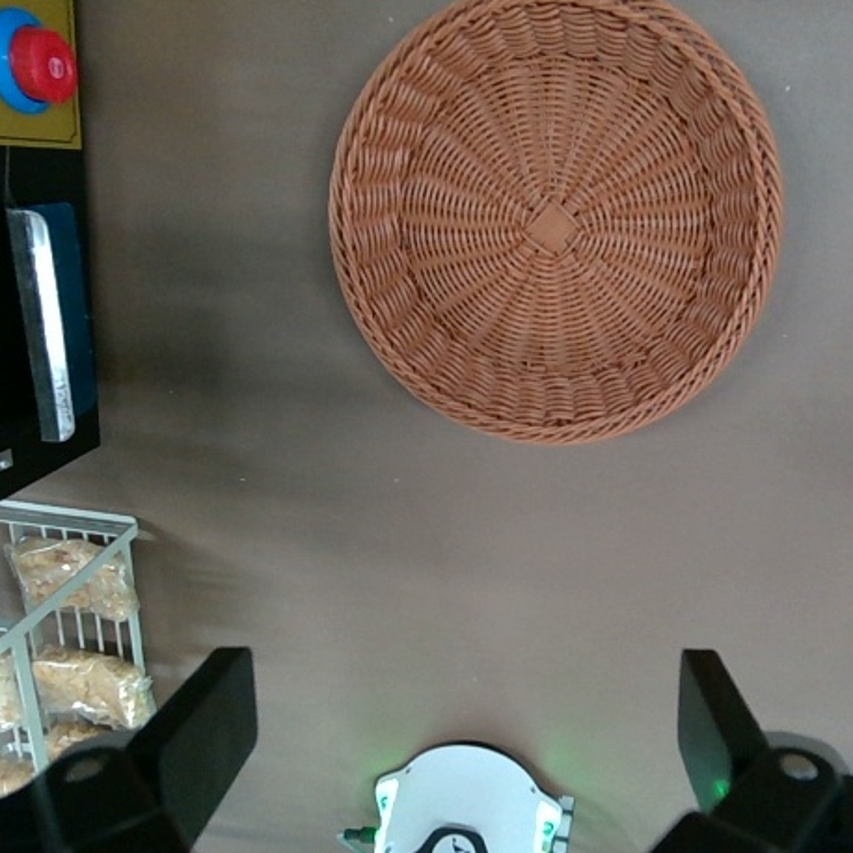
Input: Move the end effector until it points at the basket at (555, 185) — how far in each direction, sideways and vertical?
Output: right by 3.4 centimeters; up by 16.2 centimeters
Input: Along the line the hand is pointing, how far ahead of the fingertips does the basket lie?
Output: 36.3 centimeters
